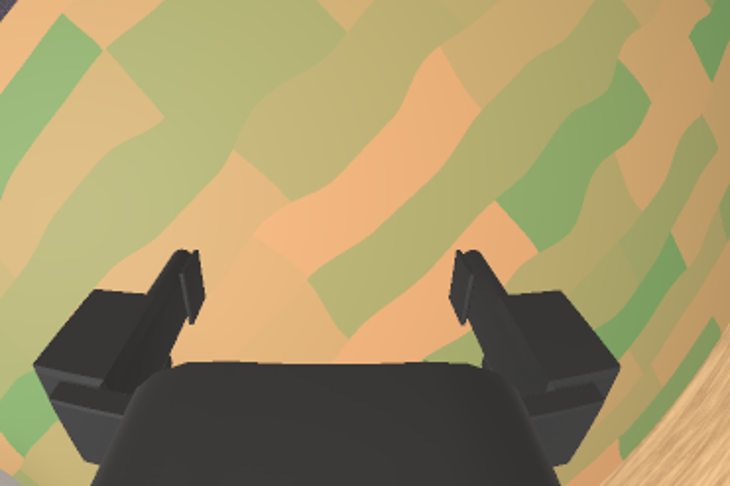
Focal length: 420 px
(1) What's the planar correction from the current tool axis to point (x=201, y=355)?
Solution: Left by 6.9 centimetres, then down by 9.4 centimetres.
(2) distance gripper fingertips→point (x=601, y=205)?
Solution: ~20.4 centimetres.
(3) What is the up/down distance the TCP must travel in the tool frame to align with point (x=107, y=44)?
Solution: Up by 7.3 centimetres.
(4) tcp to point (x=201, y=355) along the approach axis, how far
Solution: ~6.5 centimetres.
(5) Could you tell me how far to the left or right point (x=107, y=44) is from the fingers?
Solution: Left by 11.9 centimetres.
